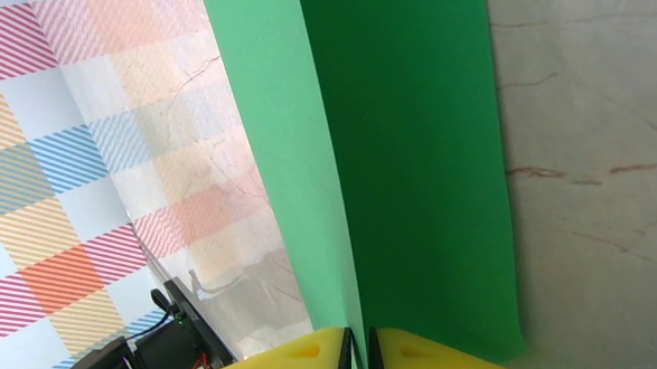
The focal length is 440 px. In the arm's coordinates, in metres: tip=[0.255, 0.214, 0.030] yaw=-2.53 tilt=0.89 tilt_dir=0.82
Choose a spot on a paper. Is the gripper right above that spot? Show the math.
Paper: at (392, 115)
Going straight down, the gripper lands at: (359, 349)
Gap right in the image ≈ -0.003 m
Gap up in the image ≈ 0.050 m
Image right, in the arm's axes = (cos(yaw), sin(yaw)) = (cos(-2.53), sin(-2.53)) = (-0.819, -0.574)
Image up, in the arm's axes = (-sin(yaw), cos(yaw)) = (0.574, -0.819)
Move = gap right × image right + gap up × image up = -0.003 × (-0.819, -0.574) + 0.050 × (0.574, -0.819) = (0.031, -0.039) m
Goal = tip + move = (0.255, 0.214) + (0.031, -0.039) = (0.286, 0.175) m
Distance to move = √(0.031² + (-0.039)²) = 0.050 m
Lined up (within 0.02 m)? 0.050 ≥ 0.02, so no
